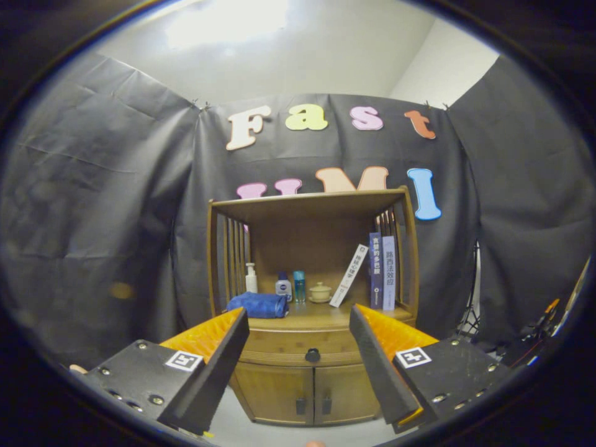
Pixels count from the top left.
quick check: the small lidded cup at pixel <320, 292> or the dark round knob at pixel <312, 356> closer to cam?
The dark round knob

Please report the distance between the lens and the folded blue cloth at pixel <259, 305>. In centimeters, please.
Approximately 52.3 cm

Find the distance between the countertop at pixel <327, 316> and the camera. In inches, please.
Approximately 20.6 in

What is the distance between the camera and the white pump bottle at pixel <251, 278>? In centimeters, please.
Approximately 72.6 cm

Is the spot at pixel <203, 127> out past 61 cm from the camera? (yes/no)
Yes

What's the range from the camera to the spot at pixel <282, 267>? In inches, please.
Approximately 32.1 in

